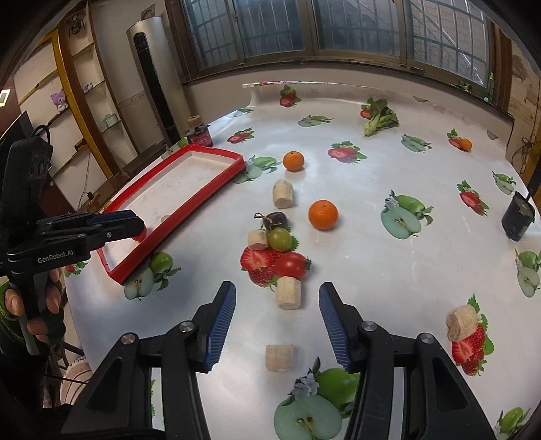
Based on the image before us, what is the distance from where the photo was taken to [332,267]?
0.723 ft

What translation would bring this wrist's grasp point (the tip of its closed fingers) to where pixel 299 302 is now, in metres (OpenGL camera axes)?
(0.021, -0.029, -0.058)

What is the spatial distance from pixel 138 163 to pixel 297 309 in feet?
5.533

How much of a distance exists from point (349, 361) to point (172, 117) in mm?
2183

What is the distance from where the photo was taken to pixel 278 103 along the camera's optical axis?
1.969 ft

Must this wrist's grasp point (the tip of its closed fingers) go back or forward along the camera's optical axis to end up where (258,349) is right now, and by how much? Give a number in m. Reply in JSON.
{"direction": "forward", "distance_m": 0.047}

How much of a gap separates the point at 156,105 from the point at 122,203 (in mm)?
1758

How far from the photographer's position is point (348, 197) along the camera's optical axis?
0.285 meters

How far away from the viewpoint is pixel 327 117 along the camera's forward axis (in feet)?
1.630

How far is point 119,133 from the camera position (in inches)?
58.20

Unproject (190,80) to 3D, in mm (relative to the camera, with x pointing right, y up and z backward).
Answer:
(-877, 1578, -1584)

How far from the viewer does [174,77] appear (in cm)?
139.4

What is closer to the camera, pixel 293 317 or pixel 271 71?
pixel 293 317

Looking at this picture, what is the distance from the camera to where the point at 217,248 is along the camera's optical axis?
262 mm

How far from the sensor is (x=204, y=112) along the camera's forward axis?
6.100 ft

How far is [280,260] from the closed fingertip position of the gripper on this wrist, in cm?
7.9

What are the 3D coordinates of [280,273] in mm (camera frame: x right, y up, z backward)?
(4, -40, -205)

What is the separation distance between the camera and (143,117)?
164.2 cm

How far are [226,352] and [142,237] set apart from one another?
22.5 cm

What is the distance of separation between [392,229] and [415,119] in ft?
1.416

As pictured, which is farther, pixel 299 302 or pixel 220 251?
pixel 220 251

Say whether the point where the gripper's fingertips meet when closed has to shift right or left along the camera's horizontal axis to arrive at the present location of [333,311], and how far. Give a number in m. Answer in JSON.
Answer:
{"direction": "right", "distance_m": 0.026}

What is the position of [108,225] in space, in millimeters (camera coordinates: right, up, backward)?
(-144, 7, -135)

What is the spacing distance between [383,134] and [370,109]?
0.141 meters

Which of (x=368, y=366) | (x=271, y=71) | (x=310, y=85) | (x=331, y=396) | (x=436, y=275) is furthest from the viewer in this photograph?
(x=271, y=71)

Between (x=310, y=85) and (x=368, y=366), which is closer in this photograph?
(x=368, y=366)

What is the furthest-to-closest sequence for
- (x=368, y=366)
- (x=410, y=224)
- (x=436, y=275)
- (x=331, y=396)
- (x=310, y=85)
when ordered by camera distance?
(x=310, y=85) > (x=410, y=224) > (x=436, y=275) > (x=331, y=396) > (x=368, y=366)
